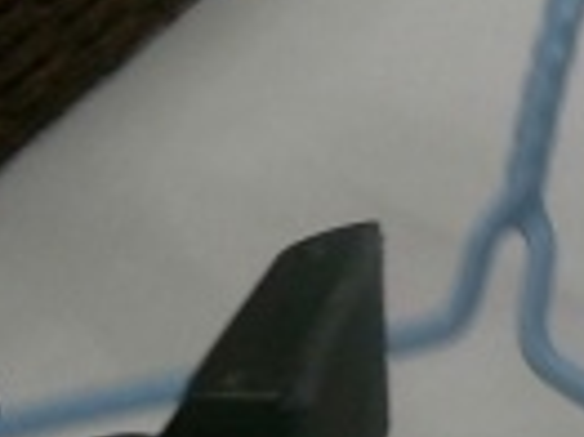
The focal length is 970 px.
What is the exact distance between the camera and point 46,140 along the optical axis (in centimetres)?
34.7

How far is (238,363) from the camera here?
0.255 feet

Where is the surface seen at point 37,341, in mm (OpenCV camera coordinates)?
(-67, 34, 291)

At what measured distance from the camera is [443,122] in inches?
10.83

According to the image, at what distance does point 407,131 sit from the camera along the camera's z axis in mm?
279

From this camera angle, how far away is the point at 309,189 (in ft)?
0.924

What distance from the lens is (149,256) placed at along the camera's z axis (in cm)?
29.3

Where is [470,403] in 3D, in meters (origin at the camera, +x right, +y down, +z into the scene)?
(0.040, 0.042, 0.218)

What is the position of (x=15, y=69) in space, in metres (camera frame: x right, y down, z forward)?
(-0.082, -0.046, 0.334)

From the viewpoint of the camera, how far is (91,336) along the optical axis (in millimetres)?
283

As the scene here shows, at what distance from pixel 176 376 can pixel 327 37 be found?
121 mm

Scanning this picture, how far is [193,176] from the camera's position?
1.003ft

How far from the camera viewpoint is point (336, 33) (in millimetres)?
319

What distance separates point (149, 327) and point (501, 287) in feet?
0.320
